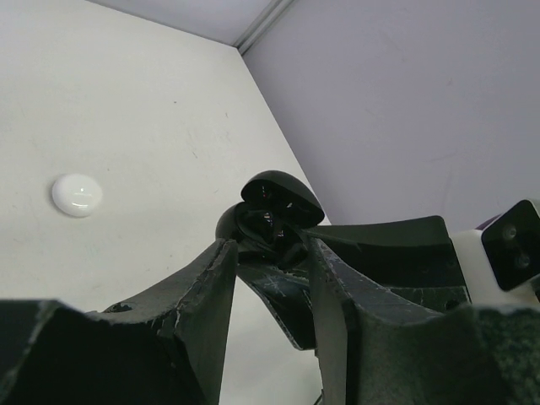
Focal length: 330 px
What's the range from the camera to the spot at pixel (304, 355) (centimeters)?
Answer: 49.9
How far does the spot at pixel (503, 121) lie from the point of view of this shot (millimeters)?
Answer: 568
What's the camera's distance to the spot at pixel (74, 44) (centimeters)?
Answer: 46.0
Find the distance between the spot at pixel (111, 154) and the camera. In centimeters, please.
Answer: 42.2
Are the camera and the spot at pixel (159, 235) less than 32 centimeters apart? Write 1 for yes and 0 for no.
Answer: 0
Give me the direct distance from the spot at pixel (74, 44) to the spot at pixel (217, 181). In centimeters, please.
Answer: 27.8
